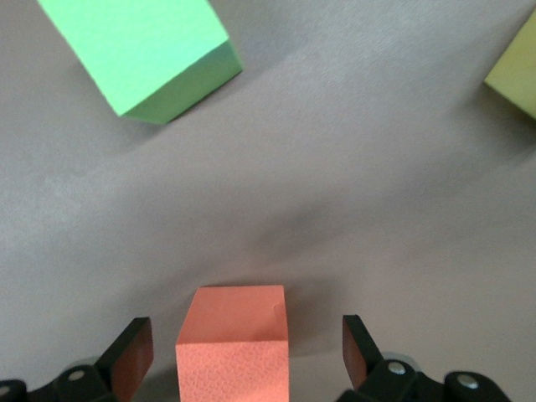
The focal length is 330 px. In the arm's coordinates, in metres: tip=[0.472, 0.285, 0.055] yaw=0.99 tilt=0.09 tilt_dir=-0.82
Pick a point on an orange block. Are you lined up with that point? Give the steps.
Orange block: at (233, 339)
Going straight down, the gripper lands at: (255, 273)
Gap right in the picture ≈ -0.008 m
Gap up in the picture ≈ -0.008 m
Picture right, in the arm's axes = (cos(yaw), sin(yaw)) = (cos(0.99), sin(0.99)) = (0.549, 0.836)
Picture up, in the arm's axes = (-sin(yaw), cos(yaw)) = (-0.836, 0.549)
Move = gap right × picture right + gap up × picture up = -0.008 × (0.549, 0.836) + (-0.008) × (-0.836, 0.549) = (0.002, -0.011) m
Target = tip + move = (0.472, 0.285) + (0.002, -0.011) = (0.474, 0.274) m
Distance to move = √(0.002² + (-0.011)²) = 0.011 m
Lined up (within 0.02 m)? 0.011 < 0.02, so yes
